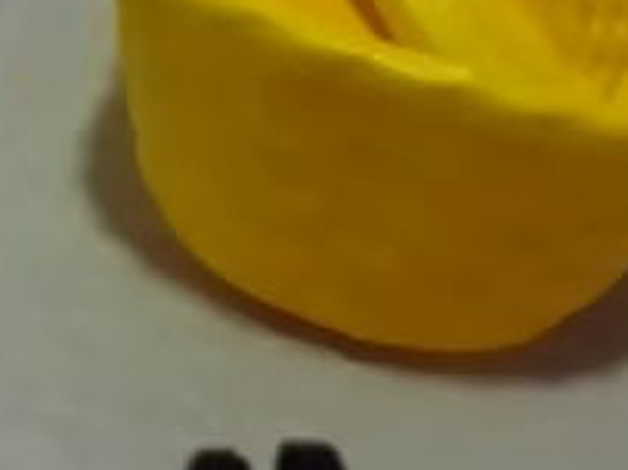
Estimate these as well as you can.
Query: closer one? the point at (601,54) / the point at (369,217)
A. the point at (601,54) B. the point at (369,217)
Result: B
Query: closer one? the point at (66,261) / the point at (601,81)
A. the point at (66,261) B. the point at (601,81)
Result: A
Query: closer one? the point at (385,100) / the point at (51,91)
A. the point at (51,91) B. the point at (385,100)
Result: B
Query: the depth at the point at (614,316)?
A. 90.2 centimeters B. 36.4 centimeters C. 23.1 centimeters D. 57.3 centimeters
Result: B
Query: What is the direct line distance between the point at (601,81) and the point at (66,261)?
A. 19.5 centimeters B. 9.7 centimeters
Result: A
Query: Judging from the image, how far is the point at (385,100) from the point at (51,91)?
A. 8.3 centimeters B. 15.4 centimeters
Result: B
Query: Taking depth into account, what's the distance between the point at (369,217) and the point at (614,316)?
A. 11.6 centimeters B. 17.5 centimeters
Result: A
